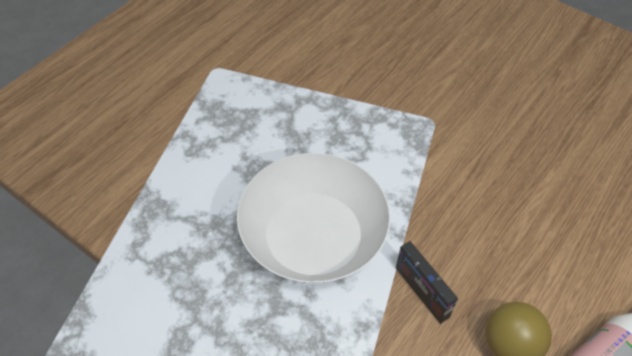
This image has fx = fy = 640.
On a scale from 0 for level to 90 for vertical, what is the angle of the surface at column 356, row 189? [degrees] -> 54
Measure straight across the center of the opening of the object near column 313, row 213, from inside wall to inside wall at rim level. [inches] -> 6.8
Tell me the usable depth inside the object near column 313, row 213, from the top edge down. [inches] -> 1.7
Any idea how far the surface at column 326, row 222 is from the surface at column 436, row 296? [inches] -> 6.6
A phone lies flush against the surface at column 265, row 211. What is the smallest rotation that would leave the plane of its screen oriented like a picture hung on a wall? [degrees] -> 38
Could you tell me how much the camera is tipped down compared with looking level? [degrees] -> 54
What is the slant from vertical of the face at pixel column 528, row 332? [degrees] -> 69
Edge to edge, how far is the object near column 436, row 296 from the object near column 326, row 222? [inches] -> 0.7
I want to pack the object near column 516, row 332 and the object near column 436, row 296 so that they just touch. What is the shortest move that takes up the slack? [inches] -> 1.4
